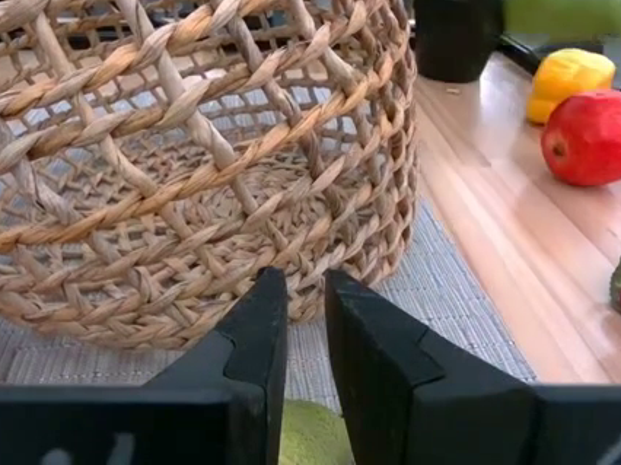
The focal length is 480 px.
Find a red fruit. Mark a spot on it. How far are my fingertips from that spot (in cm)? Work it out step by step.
Where the fingertips would meet: at (311, 284), depth: about 10.9 cm
Red fruit: at (598, 136), depth: about 35.1 cm
Forward = object depth - fingertip depth = 35.1 - 10.9 = 24.2 cm
Right of the fingertips: about 23.8 cm
Down from the fingertips: about -6.8 cm
Total distance = sqrt(forward^2 + right^2 + down^2) = sqrt(24.2^2 + 23.8^2 + (-6.8)^2) = 34.6 cm
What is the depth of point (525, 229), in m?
0.333
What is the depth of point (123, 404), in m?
0.035
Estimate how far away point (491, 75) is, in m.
0.605
